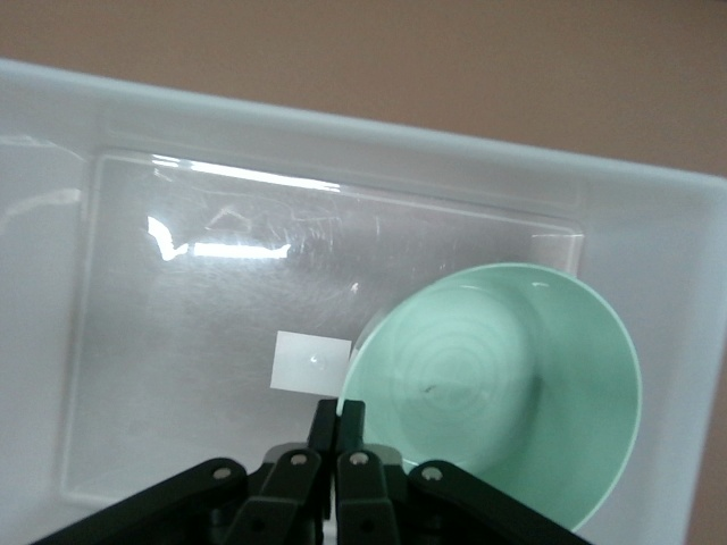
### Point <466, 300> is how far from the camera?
8.2 inches

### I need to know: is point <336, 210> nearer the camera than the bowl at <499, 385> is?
No

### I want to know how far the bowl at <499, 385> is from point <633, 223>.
4.3 inches

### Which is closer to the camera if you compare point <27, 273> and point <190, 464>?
Point <27, 273>

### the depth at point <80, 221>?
10.0 inches

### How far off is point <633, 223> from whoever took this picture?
8.8 inches

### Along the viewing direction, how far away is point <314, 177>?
10.1 inches

